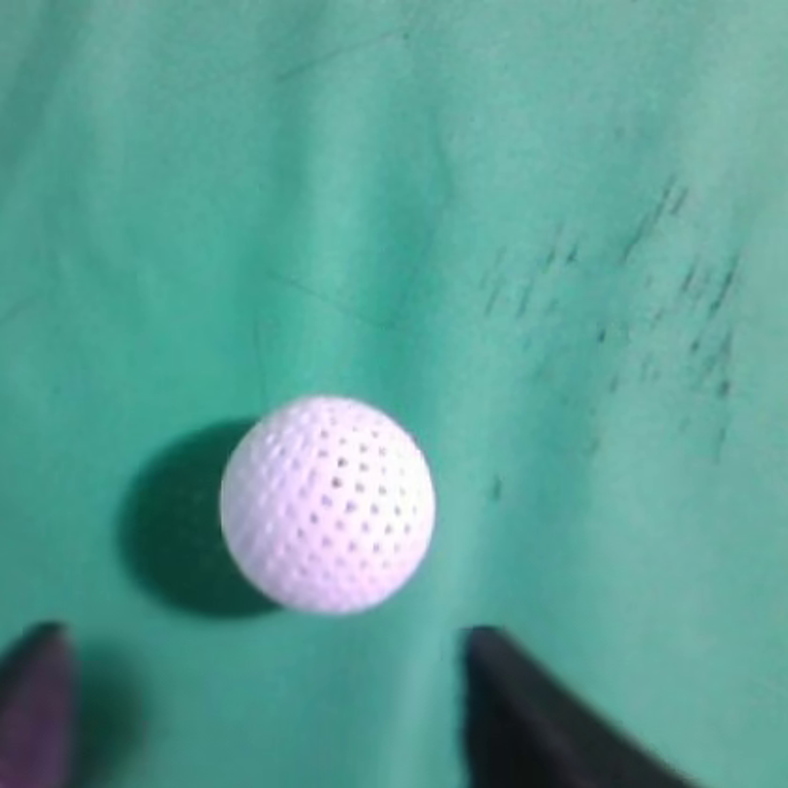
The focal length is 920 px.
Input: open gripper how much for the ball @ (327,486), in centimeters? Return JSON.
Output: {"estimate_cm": 3.8}
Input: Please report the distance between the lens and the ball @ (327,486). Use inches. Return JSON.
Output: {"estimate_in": 6.0}
